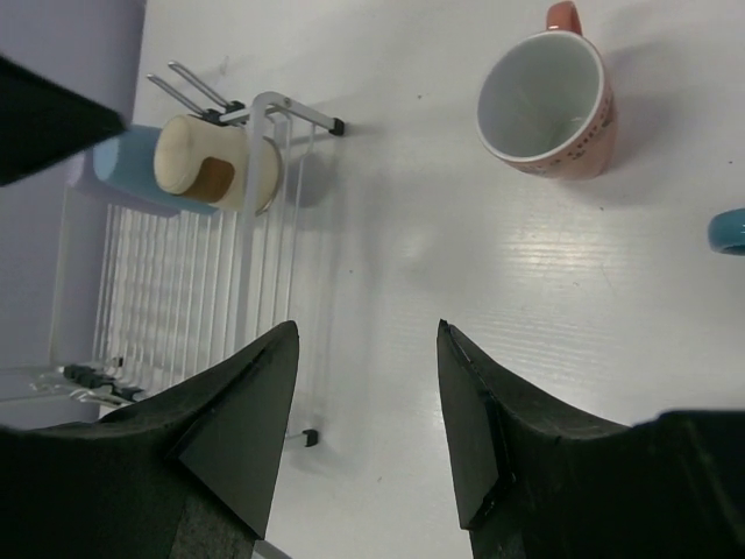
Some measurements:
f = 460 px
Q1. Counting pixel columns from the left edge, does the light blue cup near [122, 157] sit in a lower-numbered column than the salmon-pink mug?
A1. Yes.

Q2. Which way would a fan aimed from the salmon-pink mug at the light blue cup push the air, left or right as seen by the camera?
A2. Left.

